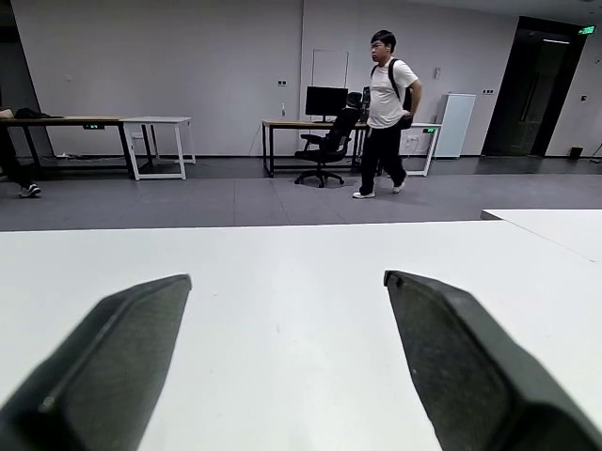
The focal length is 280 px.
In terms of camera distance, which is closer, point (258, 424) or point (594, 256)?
point (258, 424)

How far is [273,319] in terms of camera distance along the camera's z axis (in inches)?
9.06

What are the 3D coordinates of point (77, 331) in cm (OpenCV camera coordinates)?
(-4.6, 1.8, 6.0)

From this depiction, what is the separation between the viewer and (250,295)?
256mm

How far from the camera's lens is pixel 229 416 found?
0.16 metres

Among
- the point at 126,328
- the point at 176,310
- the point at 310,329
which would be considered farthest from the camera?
the point at 310,329

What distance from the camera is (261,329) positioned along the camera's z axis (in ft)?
0.72

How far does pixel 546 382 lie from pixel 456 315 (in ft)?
0.06

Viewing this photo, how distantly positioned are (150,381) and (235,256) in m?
0.24

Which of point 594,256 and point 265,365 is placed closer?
point 265,365

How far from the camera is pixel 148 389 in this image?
0.07 m

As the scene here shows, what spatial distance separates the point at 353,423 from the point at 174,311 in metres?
0.13

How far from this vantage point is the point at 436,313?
7.0 cm

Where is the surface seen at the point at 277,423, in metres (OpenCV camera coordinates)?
(-0.012, 0.098, 0.158)

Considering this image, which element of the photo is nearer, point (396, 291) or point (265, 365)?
point (396, 291)

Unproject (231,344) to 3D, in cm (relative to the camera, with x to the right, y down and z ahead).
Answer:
(-4.8, 7.0, 20.6)

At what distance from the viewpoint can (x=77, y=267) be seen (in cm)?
29.1

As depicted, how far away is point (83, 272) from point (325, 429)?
0.886 feet

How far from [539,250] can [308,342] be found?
1.128 feet

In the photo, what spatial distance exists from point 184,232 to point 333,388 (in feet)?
0.89

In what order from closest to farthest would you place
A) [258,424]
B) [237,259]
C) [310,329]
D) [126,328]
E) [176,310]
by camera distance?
1. [126,328]
2. [176,310]
3. [258,424]
4. [310,329]
5. [237,259]

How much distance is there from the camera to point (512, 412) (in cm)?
4.8

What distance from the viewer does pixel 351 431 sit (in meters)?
0.16
